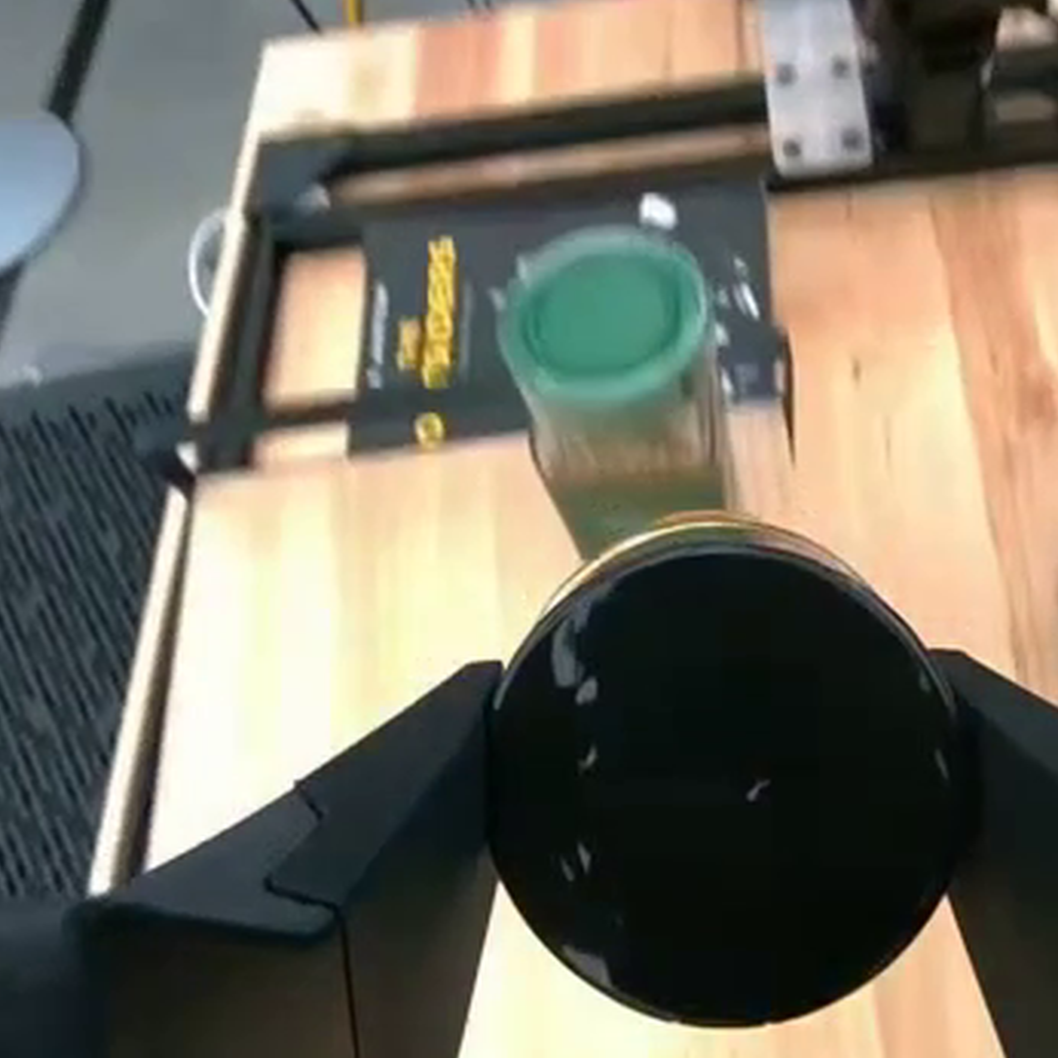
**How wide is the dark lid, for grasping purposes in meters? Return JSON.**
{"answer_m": 0.043}

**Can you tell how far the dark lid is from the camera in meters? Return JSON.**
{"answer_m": 0.086}

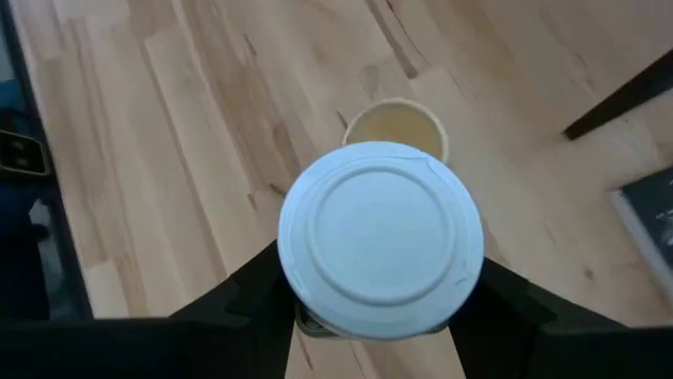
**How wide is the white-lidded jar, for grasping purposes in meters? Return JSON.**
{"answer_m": 0.044}

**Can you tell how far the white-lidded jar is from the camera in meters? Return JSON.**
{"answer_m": 0.070}

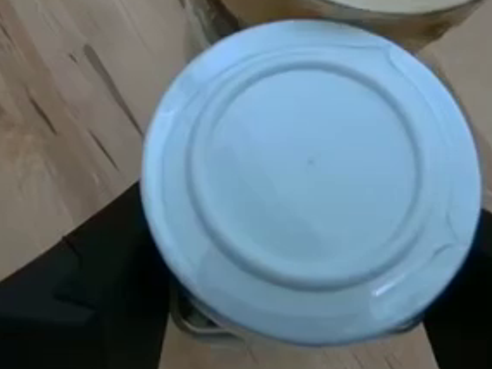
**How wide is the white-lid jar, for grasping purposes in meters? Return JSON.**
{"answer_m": 0.045}

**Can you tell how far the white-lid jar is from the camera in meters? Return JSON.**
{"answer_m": 0.071}

